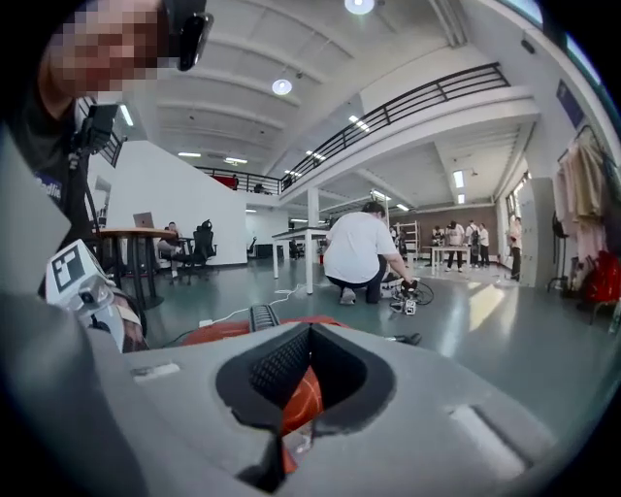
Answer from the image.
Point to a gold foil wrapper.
Gold foil wrapper not visible
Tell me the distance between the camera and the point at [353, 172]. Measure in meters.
3.39
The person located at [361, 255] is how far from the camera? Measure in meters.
1.29
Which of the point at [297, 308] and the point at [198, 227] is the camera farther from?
point at [198, 227]
